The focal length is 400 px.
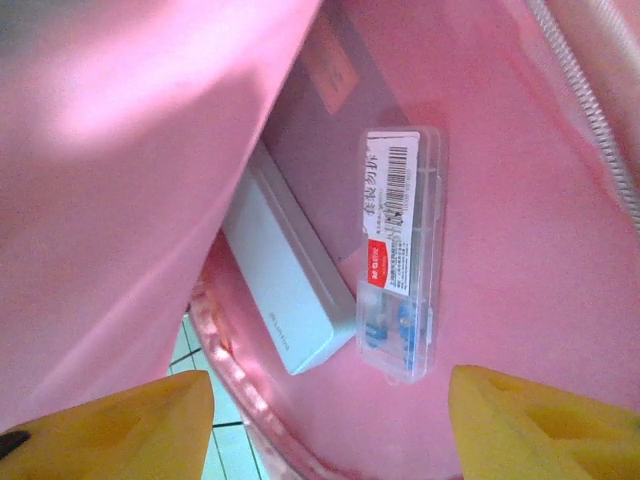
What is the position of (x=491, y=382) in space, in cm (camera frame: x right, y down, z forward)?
(3.5, 2.8, 8.0)

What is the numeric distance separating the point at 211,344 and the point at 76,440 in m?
0.222

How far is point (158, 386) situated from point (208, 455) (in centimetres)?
54.8

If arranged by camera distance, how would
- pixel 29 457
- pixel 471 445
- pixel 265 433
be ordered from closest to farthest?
pixel 29 457
pixel 471 445
pixel 265 433

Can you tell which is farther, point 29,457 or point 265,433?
point 265,433

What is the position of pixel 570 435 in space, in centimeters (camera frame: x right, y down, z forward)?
(4.5, 3.4, 7.0)

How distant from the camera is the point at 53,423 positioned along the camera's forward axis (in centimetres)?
6.8

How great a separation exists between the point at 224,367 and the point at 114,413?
212 mm

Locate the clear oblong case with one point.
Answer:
(400, 250)

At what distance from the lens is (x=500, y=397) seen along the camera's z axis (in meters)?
0.073

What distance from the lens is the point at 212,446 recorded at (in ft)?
1.742

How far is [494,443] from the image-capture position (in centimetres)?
7.1

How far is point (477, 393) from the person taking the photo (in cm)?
7.7

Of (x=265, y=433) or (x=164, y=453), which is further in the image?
(x=265, y=433)

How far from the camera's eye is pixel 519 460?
0.062 m

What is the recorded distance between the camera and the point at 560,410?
0.230 ft

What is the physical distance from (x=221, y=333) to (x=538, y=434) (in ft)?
0.822

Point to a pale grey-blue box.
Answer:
(280, 275)

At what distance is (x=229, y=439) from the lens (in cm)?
48.7

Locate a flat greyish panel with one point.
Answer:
(328, 151)
